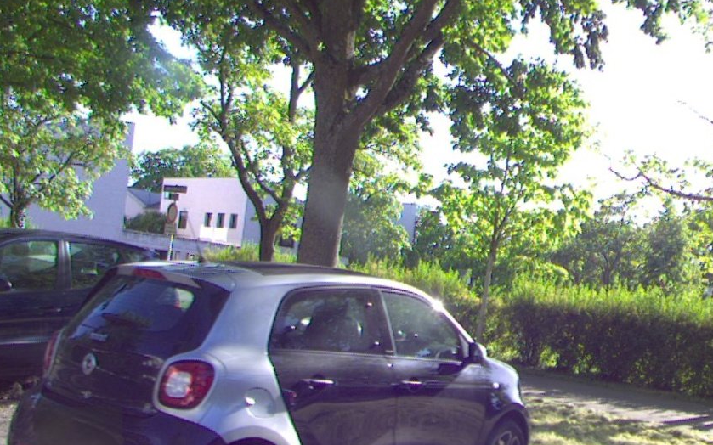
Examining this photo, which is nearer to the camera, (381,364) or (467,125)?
(381,364)

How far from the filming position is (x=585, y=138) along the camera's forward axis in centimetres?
1489

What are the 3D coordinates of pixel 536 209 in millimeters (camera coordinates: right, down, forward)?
(4464, -364, 20621)

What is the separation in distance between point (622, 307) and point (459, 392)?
12.2 m

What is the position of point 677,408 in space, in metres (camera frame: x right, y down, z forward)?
(5.37, 2.99, 13.25)

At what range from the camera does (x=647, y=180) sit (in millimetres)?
15764

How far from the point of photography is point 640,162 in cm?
1549

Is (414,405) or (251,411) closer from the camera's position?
(251,411)

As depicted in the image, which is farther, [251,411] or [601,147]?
[601,147]

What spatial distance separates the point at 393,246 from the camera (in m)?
69.0

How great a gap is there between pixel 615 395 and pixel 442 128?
737 cm

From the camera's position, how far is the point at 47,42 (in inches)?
899

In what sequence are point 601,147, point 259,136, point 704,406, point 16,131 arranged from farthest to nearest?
1. point 16,131
2. point 259,136
3. point 601,147
4. point 704,406

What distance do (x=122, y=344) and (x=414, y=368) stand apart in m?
1.81

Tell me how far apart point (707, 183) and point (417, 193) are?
23.5ft

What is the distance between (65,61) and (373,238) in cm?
5019

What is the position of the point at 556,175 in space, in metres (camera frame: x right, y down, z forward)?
(4.40, -1.06, 18.36)

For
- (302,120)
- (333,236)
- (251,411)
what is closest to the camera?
(251,411)

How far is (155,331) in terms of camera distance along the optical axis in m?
4.58

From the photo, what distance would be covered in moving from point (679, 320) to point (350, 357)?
12.7 metres

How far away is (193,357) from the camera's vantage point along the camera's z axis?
444 cm

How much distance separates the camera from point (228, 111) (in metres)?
25.7

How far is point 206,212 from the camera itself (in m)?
81.6
